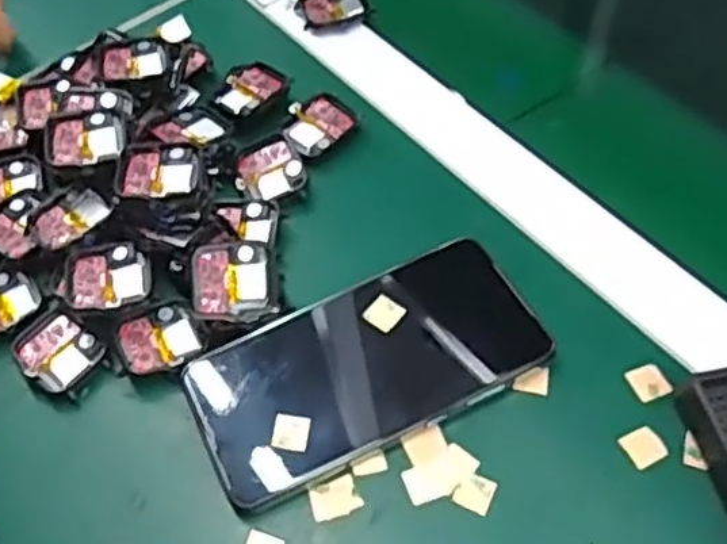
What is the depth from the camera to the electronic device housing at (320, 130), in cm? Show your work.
Opposite edges: (291, 143), (341, 101)
Real size across the line of sight ≈ 3.8 cm
Apparent size = √((341 - 291)² + (143 - 101)²) = 65 px
Focal length ≈ 830 px
Depth = focal length × real size / apparent size = 830 × 3.8 / 65 = 48.5 cm
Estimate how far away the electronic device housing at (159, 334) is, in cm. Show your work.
Opposite edges: (118, 357), (198, 324)
Real size across the line of sight ≈ 4.3 cm
Apparent size = √((198 - 118)² + (357 - 324)²) = 87 px
Depth = focal length × real size / apparent size = 830 × 4.3 / 87 = 41.0 cm
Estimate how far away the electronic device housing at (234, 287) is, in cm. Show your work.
Opposite edges: (190, 282), (276, 282)
Real size across the line of sight ≈ 4.2 cm
Apparent size = 276 - 190 = 86 px
Depth = focal length × real size / apparent size = 830 × 4.2 / 86 = 40.5 cm
